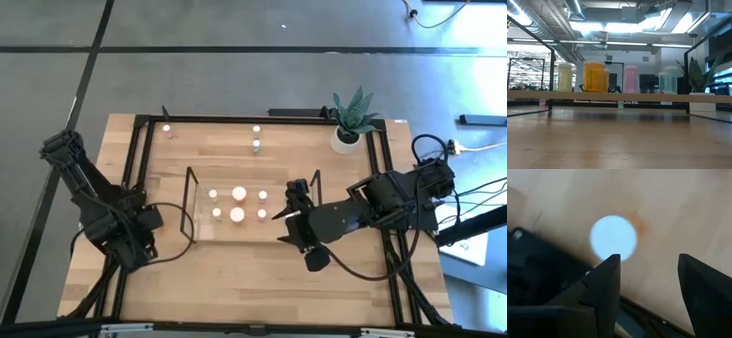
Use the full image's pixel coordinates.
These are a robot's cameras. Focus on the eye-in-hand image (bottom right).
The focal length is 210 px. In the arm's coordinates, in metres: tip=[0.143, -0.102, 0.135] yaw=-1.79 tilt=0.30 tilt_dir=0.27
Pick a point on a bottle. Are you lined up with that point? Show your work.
Bottle: pixel (613, 237)
Where the gripper would land: (655, 234)
Gap right in the image ~ -0.037 m
Gap up in the image ~ 0.004 m
Image right, in the arm's axes = (cos(yaw), sin(yaw)) = (cos(-1.79), sin(-1.79)) = (-0.217, -0.976)
Image up, in the arm's axes = (-sin(yaw), cos(yaw)) = (0.976, -0.217)
Move = gap right * image right + gap up * image up = -0.037 * (-0.217, -0.976) + 0.004 * (0.976, -0.217) = (0.012, 0.035) m
Target = tip + move = (0.143, -0.102) + (0.012, 0.035) = (0.155, -0.067) m
Distance to move = sqrt(0.012**2 + 0.035**2) = 0.037 m
Lined up (within 0.02 m)? 0.037 >= 0.02, so no
